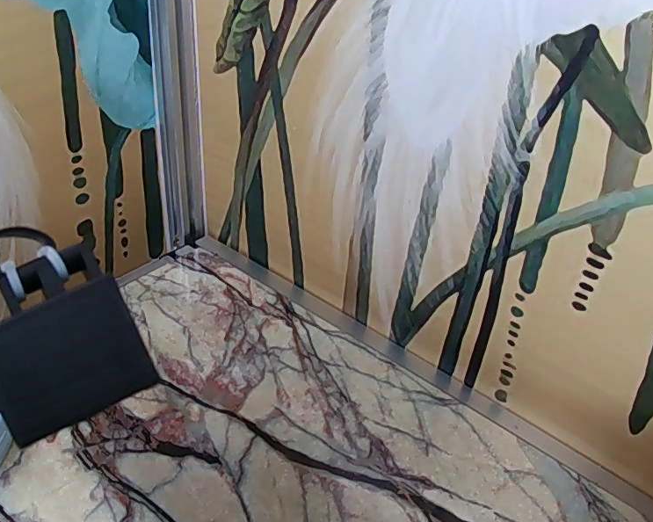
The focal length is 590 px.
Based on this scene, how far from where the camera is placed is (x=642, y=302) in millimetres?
365

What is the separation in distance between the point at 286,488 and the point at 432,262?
214 mm

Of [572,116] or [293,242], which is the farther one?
[293,242]

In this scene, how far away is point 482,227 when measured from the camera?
436 mm

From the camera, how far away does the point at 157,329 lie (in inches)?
20.13

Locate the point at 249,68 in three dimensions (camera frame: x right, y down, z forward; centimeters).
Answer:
(-6.8, -18.0, 53.1)

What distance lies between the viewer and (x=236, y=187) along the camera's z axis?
2.009 feet

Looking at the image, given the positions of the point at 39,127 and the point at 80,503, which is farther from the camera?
the point at 39,127

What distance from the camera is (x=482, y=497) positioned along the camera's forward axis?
1.277 feet

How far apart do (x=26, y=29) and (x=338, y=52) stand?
0.28 meters

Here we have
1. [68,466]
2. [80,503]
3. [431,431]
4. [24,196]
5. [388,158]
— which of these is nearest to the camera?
[80,503]

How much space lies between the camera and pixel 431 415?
45.4 cm

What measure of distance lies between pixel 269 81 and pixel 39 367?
441mm

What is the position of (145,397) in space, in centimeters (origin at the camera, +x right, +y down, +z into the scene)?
(-14.1, 10.9, 44.4)

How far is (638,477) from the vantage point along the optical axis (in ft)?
1.33

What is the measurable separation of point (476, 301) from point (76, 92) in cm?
41.2

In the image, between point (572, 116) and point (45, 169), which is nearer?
point (572, 116)

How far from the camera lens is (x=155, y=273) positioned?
1.916 feet

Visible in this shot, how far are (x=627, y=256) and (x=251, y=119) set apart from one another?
1.196 feet

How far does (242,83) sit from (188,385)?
0.935ft

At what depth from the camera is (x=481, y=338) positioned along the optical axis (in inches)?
18.75

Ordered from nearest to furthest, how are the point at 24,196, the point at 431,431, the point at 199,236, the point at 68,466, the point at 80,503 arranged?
1. the point at 80,503
2. the point at 68,466
3. the point at 431,431
4. the point at 24,196
5. the point at 199,236

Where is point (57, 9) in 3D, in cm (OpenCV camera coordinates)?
(-23.6, -23.5, 46.2)
